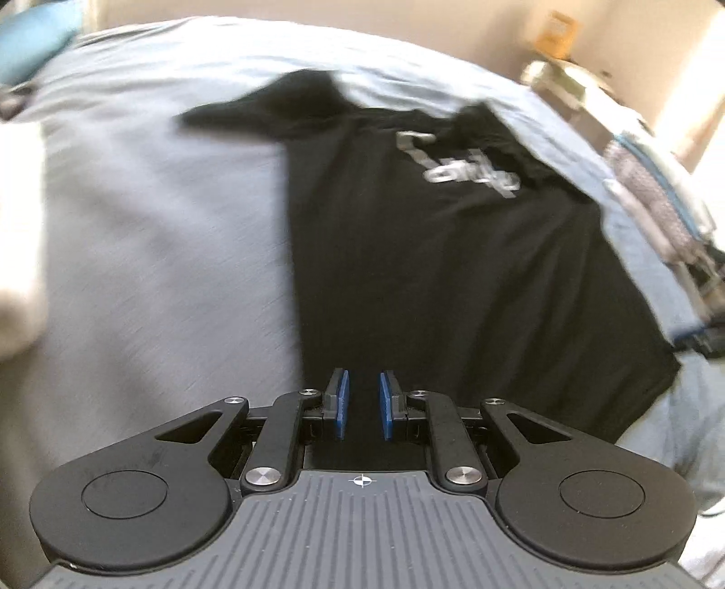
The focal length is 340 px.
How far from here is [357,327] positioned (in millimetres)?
201

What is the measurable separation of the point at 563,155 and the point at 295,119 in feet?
1.803

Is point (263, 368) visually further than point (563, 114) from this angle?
No

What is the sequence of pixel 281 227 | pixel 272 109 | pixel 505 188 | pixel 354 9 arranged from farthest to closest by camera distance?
pixel 354 9, pixel 505 188, pixel 272 109, pixel 281 227

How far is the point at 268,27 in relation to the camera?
1.832ft

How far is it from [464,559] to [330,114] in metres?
0.358

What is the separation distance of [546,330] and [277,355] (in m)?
0.212

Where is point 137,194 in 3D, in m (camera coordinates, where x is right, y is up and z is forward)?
(-0.172, 0.076, 0.204)

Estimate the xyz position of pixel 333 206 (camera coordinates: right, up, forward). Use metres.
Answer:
(-0.024, 0.067, 0.249)

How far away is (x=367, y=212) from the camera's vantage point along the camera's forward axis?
25.7cm

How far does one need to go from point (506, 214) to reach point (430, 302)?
16.9 cm

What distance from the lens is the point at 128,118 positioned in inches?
9.89

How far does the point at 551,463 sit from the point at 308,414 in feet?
0.223

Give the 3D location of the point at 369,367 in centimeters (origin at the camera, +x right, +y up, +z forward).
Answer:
(0.2, -4.2, 18.9)

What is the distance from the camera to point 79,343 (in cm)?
13.9

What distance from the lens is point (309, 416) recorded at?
94 millimetres

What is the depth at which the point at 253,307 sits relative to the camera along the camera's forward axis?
189mm

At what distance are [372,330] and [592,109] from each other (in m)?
1.580

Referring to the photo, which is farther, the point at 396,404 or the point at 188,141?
the point at 188,141

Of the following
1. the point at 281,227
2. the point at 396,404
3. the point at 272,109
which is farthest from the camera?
the point at 272,109

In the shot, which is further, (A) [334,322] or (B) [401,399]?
(A) [334,322]

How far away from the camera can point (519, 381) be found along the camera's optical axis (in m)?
0.215

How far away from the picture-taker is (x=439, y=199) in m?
0.297
